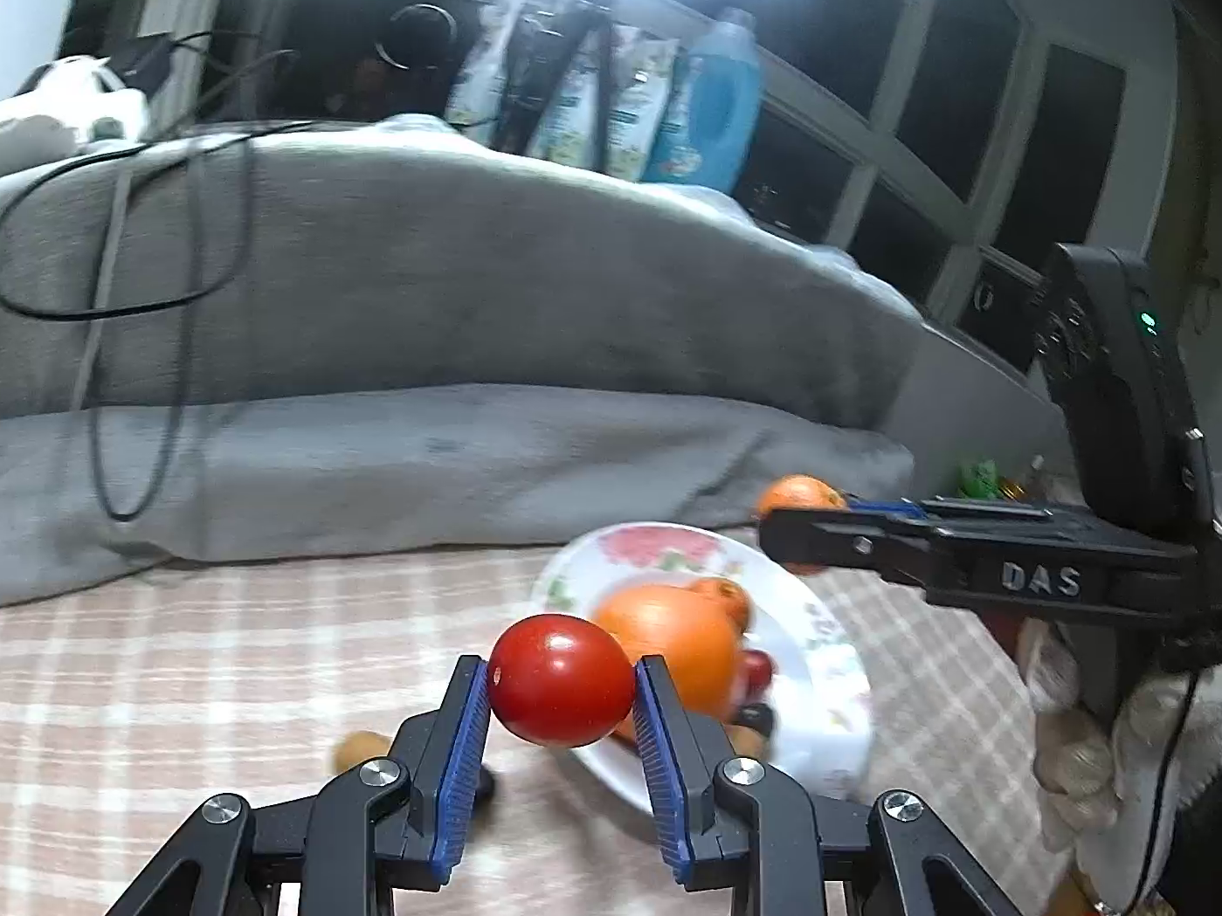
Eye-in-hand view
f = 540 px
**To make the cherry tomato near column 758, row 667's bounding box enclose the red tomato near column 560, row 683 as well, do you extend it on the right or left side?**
Left.

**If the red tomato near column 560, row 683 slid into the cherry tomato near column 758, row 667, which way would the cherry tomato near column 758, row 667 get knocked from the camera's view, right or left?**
Right.

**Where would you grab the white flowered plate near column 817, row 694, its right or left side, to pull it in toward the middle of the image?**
Left.

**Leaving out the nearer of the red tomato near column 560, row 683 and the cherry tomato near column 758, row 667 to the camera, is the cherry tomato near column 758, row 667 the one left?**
Yes.

